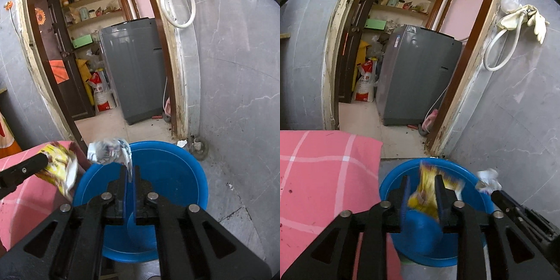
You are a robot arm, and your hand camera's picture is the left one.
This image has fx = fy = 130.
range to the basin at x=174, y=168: 0.31 metres
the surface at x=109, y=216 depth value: 0.06 metres
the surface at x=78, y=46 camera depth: 1.19 metres
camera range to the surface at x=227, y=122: 0.53 metres
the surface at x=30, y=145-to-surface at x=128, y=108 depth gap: 0.44 metres
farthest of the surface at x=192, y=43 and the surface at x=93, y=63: the surface at x=93, y=63
